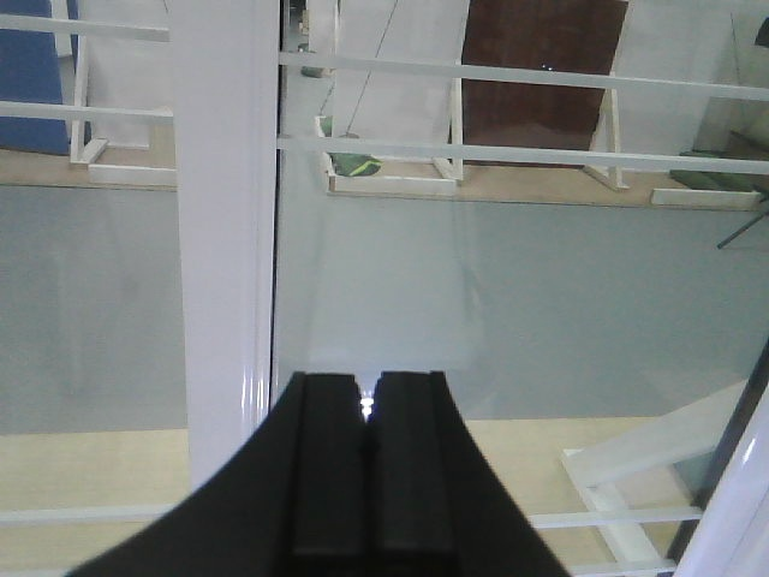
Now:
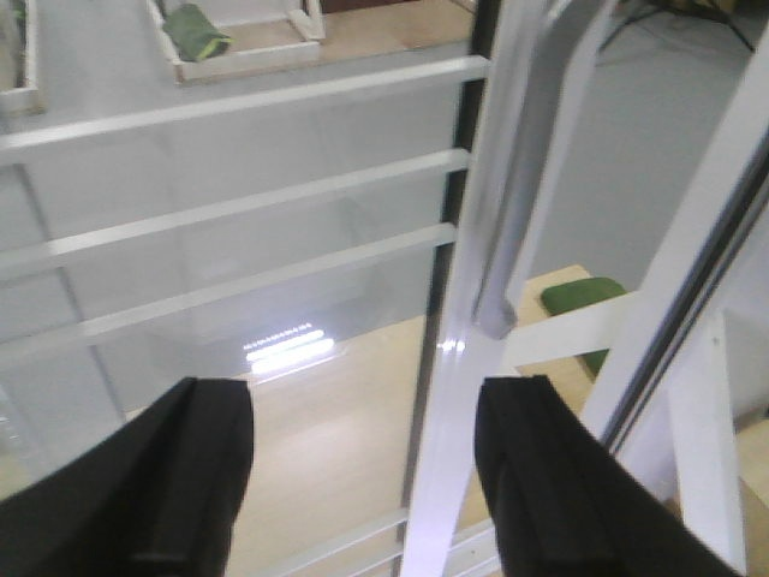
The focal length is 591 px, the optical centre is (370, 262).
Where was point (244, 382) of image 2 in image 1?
on the gripper
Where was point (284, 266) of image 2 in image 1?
[448, 143]
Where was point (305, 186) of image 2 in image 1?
[483, 72]
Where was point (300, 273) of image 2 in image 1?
[459, 156]
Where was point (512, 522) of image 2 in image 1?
on the gripper
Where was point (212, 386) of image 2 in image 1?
on the gripper
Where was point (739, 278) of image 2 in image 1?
out of view
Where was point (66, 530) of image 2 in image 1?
on the gripper
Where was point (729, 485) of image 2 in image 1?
out of view
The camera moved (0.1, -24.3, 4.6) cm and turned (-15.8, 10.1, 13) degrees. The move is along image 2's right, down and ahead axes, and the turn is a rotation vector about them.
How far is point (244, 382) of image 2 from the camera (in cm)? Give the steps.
Match in image 1: it moves with the camera, so can't triangulate
Depth by eye ≈ 11.4 cm
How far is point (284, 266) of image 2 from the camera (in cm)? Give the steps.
Match in image 1: (448, 143)
Lens distortion: small
With the camera's turn undone = (448, 143) rotated by (15.8, -10.1, -13) degrees = (295, -44)
Parallax in y = -44 − 266 = -310 px
Pixels from centre = -44 − 262 = -306 px
Depth = (focal length × move down − pixels from centre × move ahead) / parallax = (591 × (-24.3) − (-306) × 4.6) / (-310) = (-14361.3 − (-1407.6)) / (-310) = -12953.7 / (-310) = 41.8 cm
